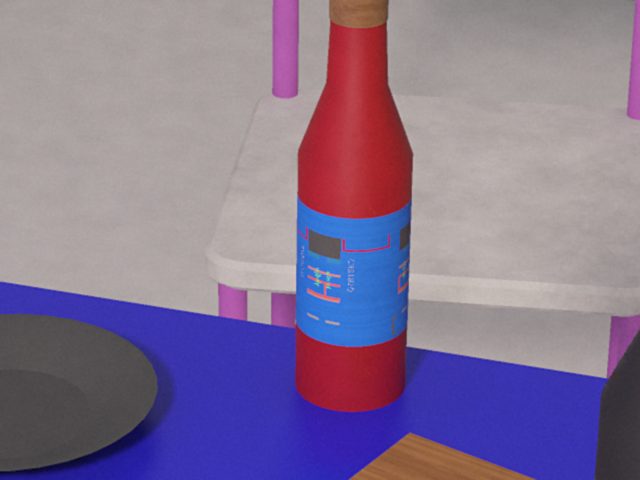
[request] Quick one: the spot at pixel (333, 22) or the spot at pixel (451, 86), which is farther out from the camera? Answer in a sentence.
[reply] That would be the spot at pixel (451, 86).
[request] What's the camera depth reading for the spot at pixel (209, 390)? Tell me briefly.
[reply] About 1.35 m.
[request] What's the depth of the bottle at (353, 224) in this frame? Tell me briefly.
[reply] About 1.28 m.
[request] How much distance separates the camera from the spot at pixel (407, 155)? Answer in a sentence.
[reply] I'd say 1.29 m.
[request] Which object lies further away from the lens, the spot at pixel (607, 97) or the spot at pixel (132, 366)? Answer in a sentence.
[reply] That would be the spot at pixel (607, 97).
[request] Is the spot at pixel (61, 58) more than 6.6 m from where the picture was taken? Answer yes or no.
[reply] no
[request] How far are the bottle at (353, 224) and the spot at pixel (61, 58) from each other? Tell me briefly.
[reply] About 2.71 m.
[request] Now find how far the spot at pixel (132, 366) is from the spot at pixel (607, 97). Answer in a sentence.
[reply] That's roughly 2.57 m.
